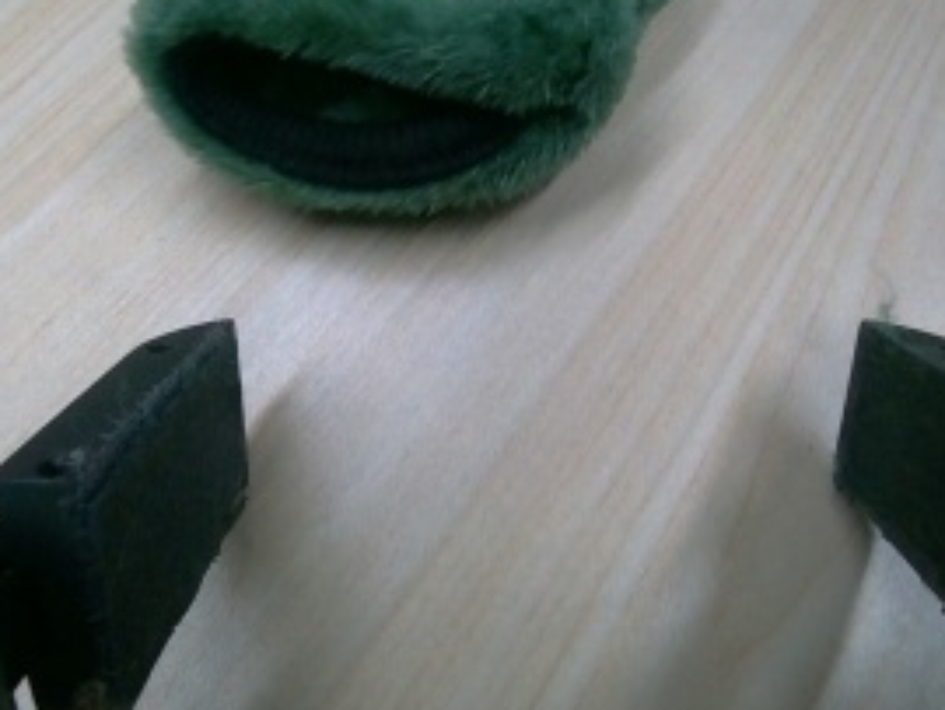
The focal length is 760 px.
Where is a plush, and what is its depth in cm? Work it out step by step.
Pixel: (379, 40)
Endpoints: (131, 55), (631, 55)
Span in pixels = 631 − 131 = 500 px
Actual span ≈ 6.9 cm
Distance = focal length × actual span ÷ span in pixels = 760 × 6.9 ÷ 500 = 10.5 cm
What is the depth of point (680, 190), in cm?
12.0
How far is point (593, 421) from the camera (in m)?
0.11
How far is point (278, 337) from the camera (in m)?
0.11
